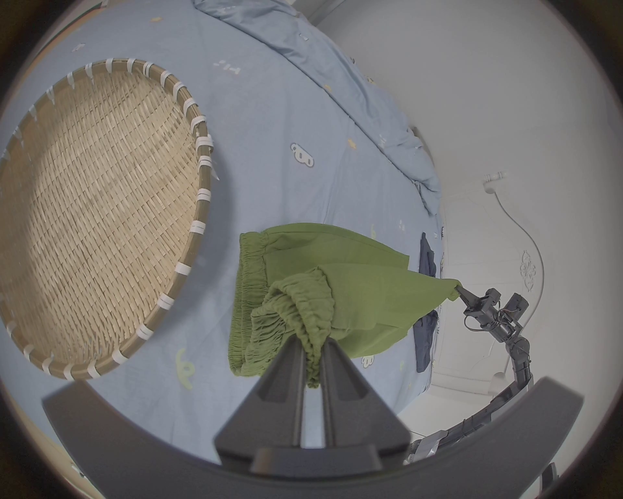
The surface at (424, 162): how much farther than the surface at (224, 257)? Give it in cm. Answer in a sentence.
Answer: From the viewpoint, the surface at (424, 162) is farther than the surface at (224, 257) by approximately 46.6 cm.
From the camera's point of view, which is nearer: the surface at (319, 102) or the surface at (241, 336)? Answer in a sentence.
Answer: Measured from the camera, the closer of the surface at (319, 102) and the surface at (241, 336) is the surface at (241, 336).
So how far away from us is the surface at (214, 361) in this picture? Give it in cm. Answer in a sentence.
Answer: By my estimate, the surface at (214, 361) is 15.6 cm from the camera.
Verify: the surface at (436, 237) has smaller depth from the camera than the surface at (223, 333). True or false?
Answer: False
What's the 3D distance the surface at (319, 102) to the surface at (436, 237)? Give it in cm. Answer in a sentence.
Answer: As the crow flies, the surface at (319, 102) to the surface at (436, 237) is 97.4 cm.
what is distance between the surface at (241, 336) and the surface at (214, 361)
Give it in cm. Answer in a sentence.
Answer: The vector from the surface at (241, 336) to the surface at (214, 361) has a length of 4.8 cm.
